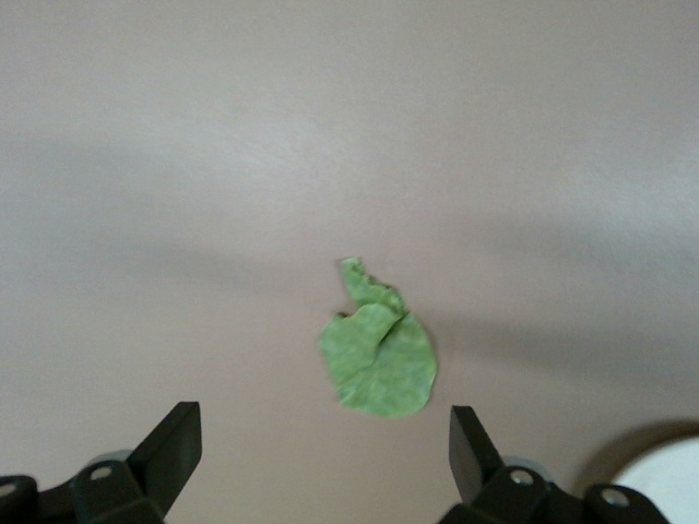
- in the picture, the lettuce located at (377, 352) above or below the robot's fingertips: above
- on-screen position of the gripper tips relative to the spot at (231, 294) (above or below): below
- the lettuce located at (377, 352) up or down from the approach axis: down
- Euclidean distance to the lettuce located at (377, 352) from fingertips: 22.6 cm
